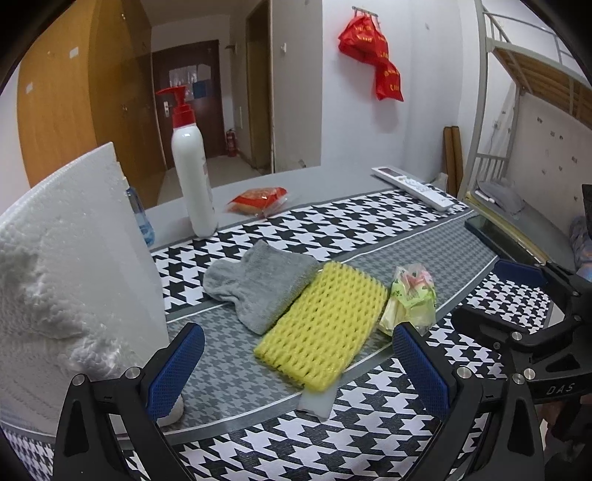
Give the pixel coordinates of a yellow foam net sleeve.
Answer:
[322, 322]

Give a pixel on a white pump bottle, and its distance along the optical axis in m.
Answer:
[192,170], 0.228 m

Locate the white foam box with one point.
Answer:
(67, 266)

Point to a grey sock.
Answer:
(255, 281)

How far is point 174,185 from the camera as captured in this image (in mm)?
2463

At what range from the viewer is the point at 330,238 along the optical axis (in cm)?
28.0

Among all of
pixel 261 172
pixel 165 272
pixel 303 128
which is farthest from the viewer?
pixel 261 172

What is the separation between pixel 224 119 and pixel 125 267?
12.332 feet

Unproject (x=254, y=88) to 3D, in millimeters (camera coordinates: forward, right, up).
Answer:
(2009, -482, 1891)

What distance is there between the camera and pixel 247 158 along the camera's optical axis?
9.366ft

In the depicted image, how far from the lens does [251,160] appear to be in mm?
2693

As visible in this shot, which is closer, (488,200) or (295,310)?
(295,310)

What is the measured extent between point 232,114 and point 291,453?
388.2 centimetres

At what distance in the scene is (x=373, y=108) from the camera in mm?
1191

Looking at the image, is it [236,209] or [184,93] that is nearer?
[184,93]

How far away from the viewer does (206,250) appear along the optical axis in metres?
0.266

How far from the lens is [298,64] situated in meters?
1.098

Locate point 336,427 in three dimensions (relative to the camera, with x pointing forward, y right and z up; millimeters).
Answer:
(121, 26, -115)

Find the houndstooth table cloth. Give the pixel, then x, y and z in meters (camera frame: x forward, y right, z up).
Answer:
[333,229], at (0.293, 0.047, 0.036)

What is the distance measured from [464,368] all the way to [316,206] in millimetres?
307

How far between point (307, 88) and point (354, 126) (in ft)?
1.267

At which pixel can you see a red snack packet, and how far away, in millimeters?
(259, 196), 320 millimeters

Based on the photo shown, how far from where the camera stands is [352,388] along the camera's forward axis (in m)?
0.143
